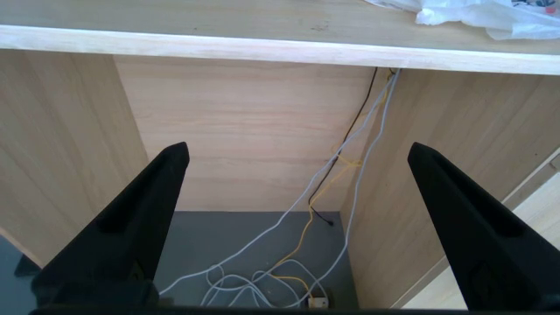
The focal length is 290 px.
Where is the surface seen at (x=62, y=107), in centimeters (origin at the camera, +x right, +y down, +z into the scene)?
(-38.7, -10.8, 52.2)

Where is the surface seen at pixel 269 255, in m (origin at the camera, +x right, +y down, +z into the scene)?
(-0.028, 0.320, 1.050)

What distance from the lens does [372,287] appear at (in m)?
0.880

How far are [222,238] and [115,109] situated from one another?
0.578 meters

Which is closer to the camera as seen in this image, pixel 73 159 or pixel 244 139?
pixel 73 159

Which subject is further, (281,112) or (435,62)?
(281,112)

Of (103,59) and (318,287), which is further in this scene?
(318,287)

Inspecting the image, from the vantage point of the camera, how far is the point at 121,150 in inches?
29.01

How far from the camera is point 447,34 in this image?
0.901 ft

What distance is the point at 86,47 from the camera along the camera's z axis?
0.245 m

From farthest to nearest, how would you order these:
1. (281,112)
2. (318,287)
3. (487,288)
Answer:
(318,287) → (281,112) → (487,288)

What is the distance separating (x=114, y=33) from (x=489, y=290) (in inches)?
11.18

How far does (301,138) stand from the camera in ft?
2.924

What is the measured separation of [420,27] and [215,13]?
0.198 metres

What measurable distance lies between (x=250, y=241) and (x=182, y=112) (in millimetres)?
531

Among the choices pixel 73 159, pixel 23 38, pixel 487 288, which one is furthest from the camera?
pixel 73 159

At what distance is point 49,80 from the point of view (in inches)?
19.39

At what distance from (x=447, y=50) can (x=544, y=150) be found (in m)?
0.256

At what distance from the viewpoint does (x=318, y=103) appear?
2.614 feet

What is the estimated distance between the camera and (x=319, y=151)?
936mm

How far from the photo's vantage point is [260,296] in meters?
0.969

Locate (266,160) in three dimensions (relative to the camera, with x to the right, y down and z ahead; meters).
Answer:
(-0.037, -0.018, 0.956)

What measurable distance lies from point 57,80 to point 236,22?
1.410 ft
